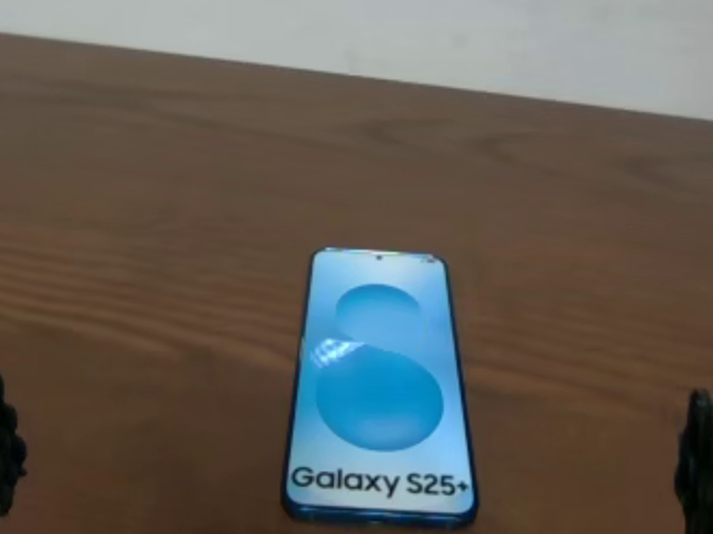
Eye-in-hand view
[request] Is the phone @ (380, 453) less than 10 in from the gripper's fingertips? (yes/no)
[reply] Yes.
